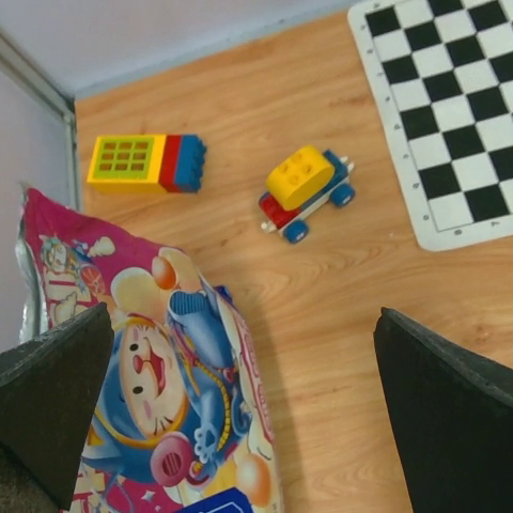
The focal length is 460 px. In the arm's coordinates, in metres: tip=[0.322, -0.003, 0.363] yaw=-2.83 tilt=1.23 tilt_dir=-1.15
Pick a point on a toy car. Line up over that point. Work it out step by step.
Toy car: pixel (309, 181)
Where the gripper would land: (335, 385)
Error right in the picture ≈ -0.009 m
Error up in the picture ≈ 0.186 m
Picture right, in the arm's axes = (cos(yaw), sin(yaw)) = (cos(-2.83), sin(-2.83)) = (-0.952, -0.307)
Picture up, in the arm's axes = (-sin(yaw), cos(yaw)) = (0.307, -0.952)
Move = error right × picture right + error up × picture up = -0.009 × (-0.952, -0.307) + 0.186 × (0.307, -0.952) = (0.066, -0.174) m
Goal = tip + move = (0.322, -0.003) + (0.066, -0.174) = (0.388, -0.177) m
Length of the move = √(0.066² + (-0.174)²) = 0.186 m
Lined up already (within 0.02 m)? 0.186 ≥ 0.02, so no
